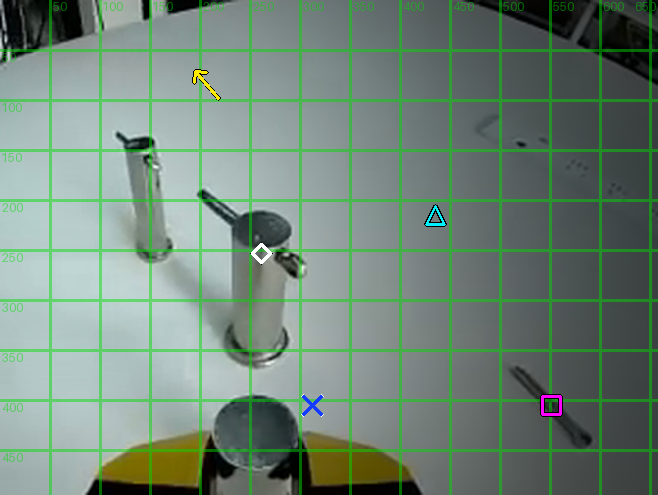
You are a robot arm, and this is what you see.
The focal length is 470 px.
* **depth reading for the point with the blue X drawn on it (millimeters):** 175
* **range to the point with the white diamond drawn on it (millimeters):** 146
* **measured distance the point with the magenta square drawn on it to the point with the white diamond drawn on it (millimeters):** 147
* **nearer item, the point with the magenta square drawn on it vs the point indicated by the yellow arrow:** point with the magenta square drawn on it
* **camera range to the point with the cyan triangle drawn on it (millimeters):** 278
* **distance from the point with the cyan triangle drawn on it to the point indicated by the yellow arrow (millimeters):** 267
